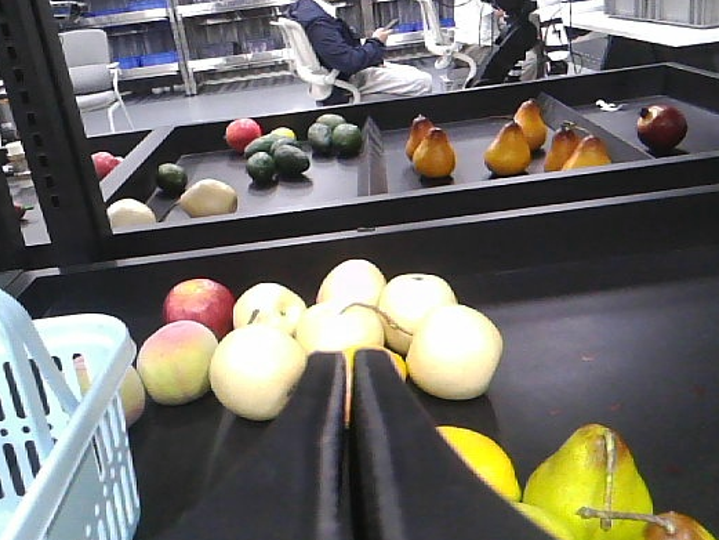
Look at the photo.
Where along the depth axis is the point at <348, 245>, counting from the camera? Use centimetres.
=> 81.0 centimetres
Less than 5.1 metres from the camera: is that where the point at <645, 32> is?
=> yes
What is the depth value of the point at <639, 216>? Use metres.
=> 0.815 metres
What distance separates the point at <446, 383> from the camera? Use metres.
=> 0.580 metres
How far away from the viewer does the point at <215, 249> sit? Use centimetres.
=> 82.4 centimetres
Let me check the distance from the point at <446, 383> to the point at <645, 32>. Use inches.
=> 77.3 inches
